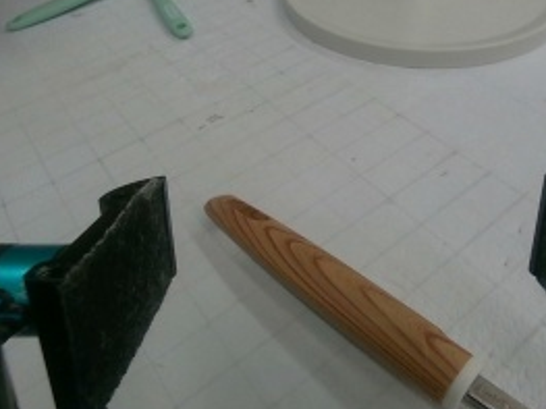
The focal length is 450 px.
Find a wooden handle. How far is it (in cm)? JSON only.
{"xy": [395, 335], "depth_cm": 14.1}
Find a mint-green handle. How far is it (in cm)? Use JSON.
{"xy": [65, 3], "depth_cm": 35.1}
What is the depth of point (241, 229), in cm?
18.0
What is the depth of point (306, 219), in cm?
19.9
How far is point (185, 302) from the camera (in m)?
0.17
